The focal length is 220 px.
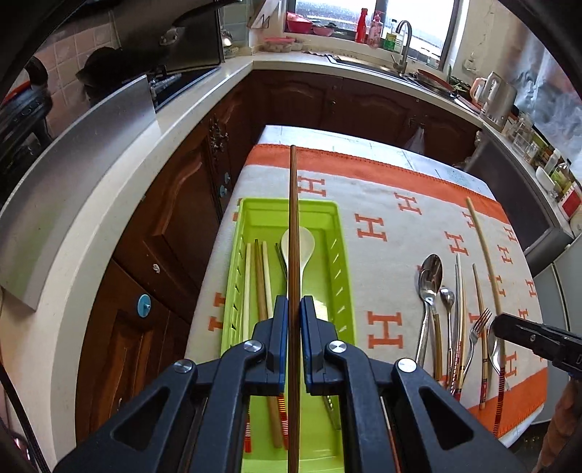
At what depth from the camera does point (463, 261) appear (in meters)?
0.293

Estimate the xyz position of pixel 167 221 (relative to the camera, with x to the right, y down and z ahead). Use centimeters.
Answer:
(-21.8, -4.4, 35.7)

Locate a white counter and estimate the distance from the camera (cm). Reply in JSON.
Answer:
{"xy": [109, 174], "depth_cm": 20.9}

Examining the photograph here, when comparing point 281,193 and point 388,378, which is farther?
point 281,193

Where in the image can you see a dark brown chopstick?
[293,225]

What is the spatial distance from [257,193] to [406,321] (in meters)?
0.276

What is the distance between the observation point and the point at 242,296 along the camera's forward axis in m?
0.236

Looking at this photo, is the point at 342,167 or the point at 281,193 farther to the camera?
the point at 342,167

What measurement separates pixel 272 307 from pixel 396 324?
5.85 inches

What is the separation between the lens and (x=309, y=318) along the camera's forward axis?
9.6cm

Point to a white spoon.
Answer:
(305, 242)

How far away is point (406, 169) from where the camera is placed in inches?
16.31

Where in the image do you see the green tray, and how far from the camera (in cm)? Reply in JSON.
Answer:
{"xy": [339, 233], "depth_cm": 25.2}

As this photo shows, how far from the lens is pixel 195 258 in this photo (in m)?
0.508

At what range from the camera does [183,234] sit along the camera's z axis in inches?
16.78

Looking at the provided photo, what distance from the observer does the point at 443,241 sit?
0.312m

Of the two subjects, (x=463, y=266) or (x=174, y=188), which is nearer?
(x=463, y=266)

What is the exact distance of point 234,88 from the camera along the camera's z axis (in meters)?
0.550

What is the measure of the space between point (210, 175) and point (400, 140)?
0.839 metres

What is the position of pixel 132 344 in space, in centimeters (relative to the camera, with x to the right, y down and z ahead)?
(-24.1, 15.0, 25.6)

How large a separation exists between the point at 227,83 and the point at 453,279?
643mm
